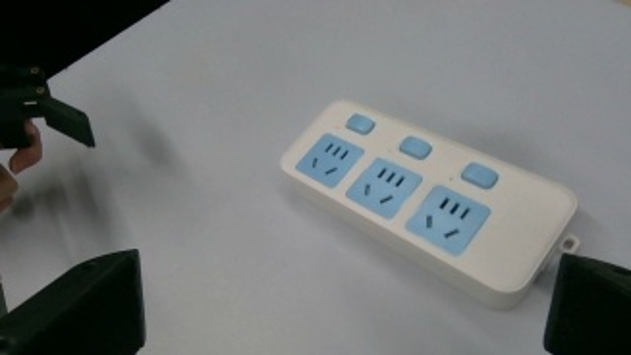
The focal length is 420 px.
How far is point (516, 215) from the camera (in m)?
0.22
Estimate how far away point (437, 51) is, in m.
0.33
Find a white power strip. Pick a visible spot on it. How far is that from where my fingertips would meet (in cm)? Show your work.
Where the fingertips would meet: pixel (333, 255), depth: about 11.2 cm
White power strip: pixel (469, 215), depth: about 22.4 cm
Ahead = object depth - fingertip depth = 22.4 - 11.2 = 11.2 cm
Right of the fingertips: about 8.2 cm
Down from the fingertips: about -1.5 cm
Distance = sqrt(ahead^2 + right^2 + down^2) = sqrt(11.2^2 + 8.2^2 + (-1.5)^2) = 14.0 cm
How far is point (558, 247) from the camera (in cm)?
22.0
